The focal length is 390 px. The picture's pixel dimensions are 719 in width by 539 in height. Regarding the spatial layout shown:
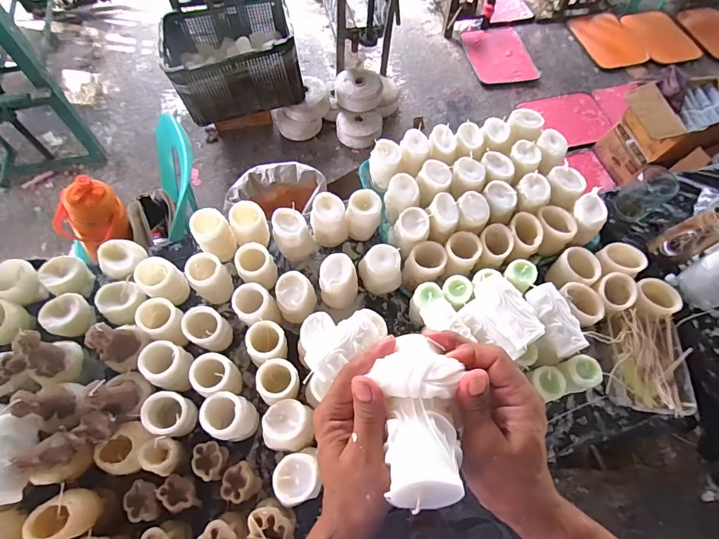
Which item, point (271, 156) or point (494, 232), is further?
point (271, 156)

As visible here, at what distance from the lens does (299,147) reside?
1782 millimetres

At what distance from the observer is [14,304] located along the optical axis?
0.666 metres

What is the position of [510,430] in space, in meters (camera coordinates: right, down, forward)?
(0.108, 0.116, 0.283)

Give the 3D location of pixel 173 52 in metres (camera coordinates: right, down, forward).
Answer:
(-0.717, -0.836, 1.511)

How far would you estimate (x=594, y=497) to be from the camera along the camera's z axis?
4.182ft

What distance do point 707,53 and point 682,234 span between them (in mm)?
2077

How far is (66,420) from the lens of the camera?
0.583m

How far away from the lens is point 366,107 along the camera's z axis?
1731mm

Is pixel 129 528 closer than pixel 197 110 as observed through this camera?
Yes

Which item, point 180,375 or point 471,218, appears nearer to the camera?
point 180,375

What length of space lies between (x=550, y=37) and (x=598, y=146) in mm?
817

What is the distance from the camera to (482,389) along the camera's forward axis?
0.285m

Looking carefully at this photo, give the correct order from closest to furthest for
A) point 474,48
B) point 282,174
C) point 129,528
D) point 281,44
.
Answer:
1. point 129,528
2. point 282,174
3. point 281,44
4. point 474,48

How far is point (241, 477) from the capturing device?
1.893 ft

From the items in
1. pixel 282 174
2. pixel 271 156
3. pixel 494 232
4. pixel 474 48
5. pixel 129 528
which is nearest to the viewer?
pixel 129 528

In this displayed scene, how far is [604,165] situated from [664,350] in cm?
133.1

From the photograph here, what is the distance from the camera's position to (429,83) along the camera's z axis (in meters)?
1.969

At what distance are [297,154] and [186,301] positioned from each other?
3.860ft

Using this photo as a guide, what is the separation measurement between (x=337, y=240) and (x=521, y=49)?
6.154 feet

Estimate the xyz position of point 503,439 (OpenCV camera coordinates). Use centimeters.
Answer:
(10.3, 12.1, 27.9)

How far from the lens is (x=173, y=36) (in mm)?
1519

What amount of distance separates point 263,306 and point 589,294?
562mm
